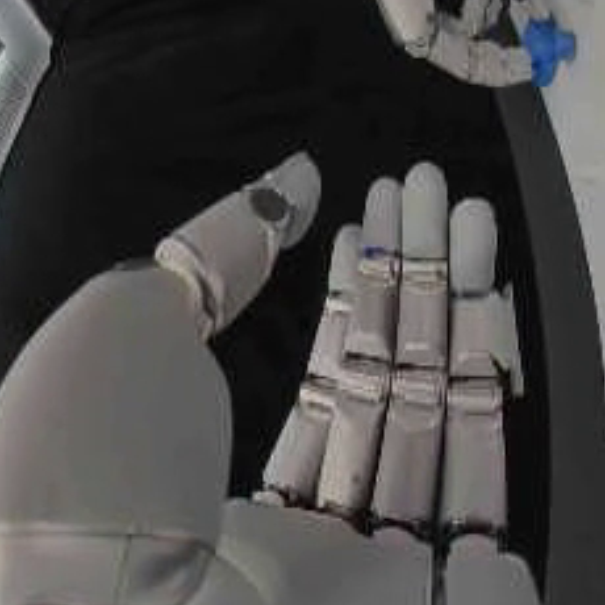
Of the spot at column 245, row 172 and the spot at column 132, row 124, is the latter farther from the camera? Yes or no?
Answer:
yes
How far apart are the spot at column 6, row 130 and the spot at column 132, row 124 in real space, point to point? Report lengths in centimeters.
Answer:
82.6 cm
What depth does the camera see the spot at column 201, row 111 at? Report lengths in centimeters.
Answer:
96.7 cm
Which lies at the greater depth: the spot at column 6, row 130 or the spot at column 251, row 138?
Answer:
the spot at column 6, row 130
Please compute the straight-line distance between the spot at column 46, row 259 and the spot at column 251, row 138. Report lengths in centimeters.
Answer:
73.2 cm
